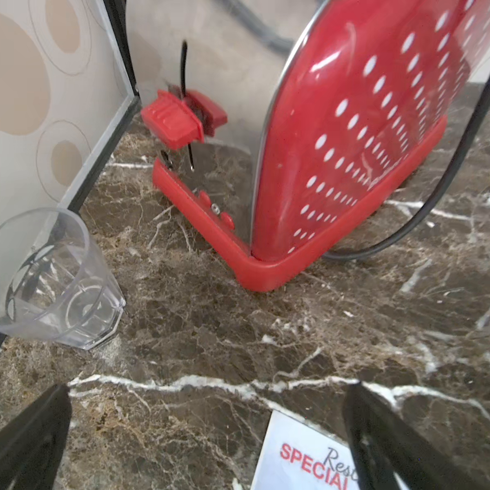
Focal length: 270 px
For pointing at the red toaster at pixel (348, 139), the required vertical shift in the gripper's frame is up.
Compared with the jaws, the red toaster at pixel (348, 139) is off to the right.
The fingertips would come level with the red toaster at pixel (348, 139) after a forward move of 8.6 centimeters.
